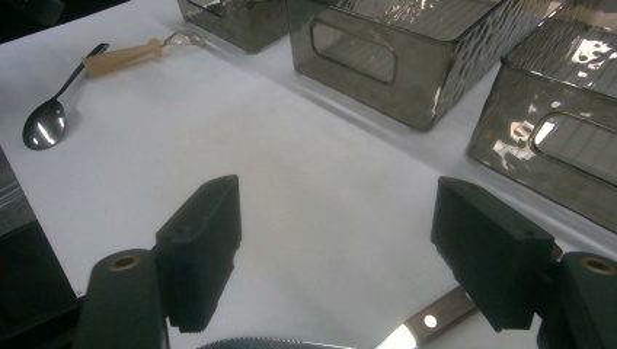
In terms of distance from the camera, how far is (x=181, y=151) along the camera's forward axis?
258mm

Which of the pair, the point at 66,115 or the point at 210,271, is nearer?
the point at 210,271

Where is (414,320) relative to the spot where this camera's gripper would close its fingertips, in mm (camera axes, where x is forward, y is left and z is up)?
(46, -45, -65)

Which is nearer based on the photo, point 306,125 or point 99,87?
point 306,125

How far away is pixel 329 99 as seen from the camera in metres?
0.286

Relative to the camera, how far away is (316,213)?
21.2 centimetres

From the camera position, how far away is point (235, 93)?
303mm

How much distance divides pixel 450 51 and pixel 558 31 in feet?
0.381

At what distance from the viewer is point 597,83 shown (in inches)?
10.83

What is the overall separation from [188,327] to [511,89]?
0.649 feet

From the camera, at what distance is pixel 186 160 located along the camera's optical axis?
0.251 meters

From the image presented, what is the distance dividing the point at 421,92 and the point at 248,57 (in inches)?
7.84

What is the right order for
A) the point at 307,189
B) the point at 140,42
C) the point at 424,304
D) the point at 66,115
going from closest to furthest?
the point at 424,304 < the point at 307,189 < the point at 66,115 < the point at 140,42

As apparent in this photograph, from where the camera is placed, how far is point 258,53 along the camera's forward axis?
34.6 cm

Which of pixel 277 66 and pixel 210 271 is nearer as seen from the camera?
pixel 210 271

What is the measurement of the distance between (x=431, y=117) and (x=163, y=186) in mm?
208

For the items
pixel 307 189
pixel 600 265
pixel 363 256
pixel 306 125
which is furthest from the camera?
pixel 306 125

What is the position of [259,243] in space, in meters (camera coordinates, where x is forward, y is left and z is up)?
(0.201, 0.030, -0.043)

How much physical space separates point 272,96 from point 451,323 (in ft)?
0.749

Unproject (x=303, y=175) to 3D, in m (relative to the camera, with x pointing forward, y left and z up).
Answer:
(0.233, 0.003, 0.001)

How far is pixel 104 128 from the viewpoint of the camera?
283 millimetres

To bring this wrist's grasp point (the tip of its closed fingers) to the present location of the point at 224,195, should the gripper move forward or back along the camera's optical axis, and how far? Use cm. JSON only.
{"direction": "back", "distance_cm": 2.7}

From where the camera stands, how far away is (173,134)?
272 millimetres

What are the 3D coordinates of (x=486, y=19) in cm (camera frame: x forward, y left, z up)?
(21.0, -12.1, 10.5)

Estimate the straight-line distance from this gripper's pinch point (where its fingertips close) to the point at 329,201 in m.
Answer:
0.105

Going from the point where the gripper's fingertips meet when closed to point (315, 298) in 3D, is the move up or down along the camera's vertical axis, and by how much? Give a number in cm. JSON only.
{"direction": "down", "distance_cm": 6.1}
